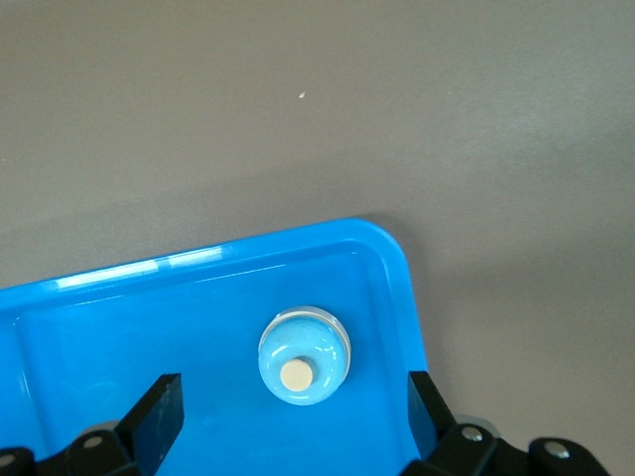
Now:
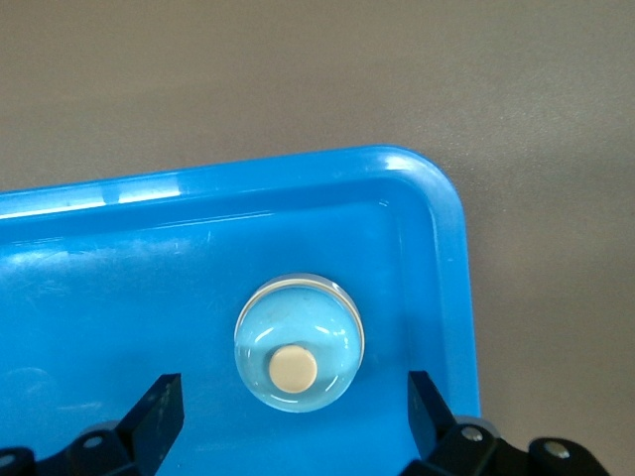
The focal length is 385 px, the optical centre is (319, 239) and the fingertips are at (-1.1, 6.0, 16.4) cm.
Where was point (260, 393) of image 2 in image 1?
[277, 392]
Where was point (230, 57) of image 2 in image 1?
[240, 157]
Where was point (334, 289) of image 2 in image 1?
[325, 316]
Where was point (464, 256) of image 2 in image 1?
[410, 290]
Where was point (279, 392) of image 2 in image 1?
[289, 391]
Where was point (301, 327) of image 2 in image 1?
[300, 346]
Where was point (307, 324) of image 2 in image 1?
[304, 344]
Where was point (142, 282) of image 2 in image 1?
[192, 318]
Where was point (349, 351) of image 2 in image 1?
[337, 360]
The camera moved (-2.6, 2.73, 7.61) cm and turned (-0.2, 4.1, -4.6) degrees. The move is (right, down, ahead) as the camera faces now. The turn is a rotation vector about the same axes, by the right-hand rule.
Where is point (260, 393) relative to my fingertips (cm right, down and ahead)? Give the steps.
In image 1: (277, 392)
Lens distortion: small
Without the rotation = (277, 392) rotated by (0.2, -4.1, 4.6) degrees = (237, 387)
Disparity in x = 237 - 260 = -23 px
Pixels from centre = 237 - 319 = -82 px
Depth = (focal length * move right - pixels from centre * move ahead) / disparity = (385 * (-2.6) - (-82) * 7.61) / (-23) = (-1001 - (-624.02)) / (-23) = -376.98 / (-23) = 16.4 cm
Right of the camera = (x - centre x) * depth / focal length = (260 - 319) * 16.4 / 385 = -2.5 cm
Down from the camera = (y - centre y) * depth / focal length = (393 - 239) * 16.4 / 385 = 6.6 cm
Offset = (right, down, depth) - fingertips = (-2.5, 6.6, 16.4) - (-1.1, 6.0, 16.4) = (-1.4, 0.6, 0.0) cm
Between the fingers? yes
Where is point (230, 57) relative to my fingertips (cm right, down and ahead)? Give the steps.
In image 1: (240, 157)
Lens distortion: small
Without the rotation = (240, 157) rotated by (0.2, -4.1, 4.6) degrees = (218, 147)
Disparity in y = 147 - 57 = 90 px
Pixels from centre = 147 - 239 = -92 px
Depth = (focal length * move down - pixels from centre * move ahead) / disparity = (385 * 2.73 - (-92) * 7.61) / 90 = (1051.05 - (-700.12)) / 90 = 1751.17 / 90 = 19.5 cm
Right of the camera = (x - centre x) * depth / focal length = (230 - 319) * 19.5 / 385 = -4.5 cm
Down from the camera = (y - centre y) * depth / focal length = (57 - 239) * 19.5 / 385 = -9.2 cm
Offset = (right, down, depth) - fingertips = (-4.5, -9.2, 19.5) - (-1.1, 6.0, 16.4) = (-3.4, -15.2, 3.1) cm
Between the fingers? no
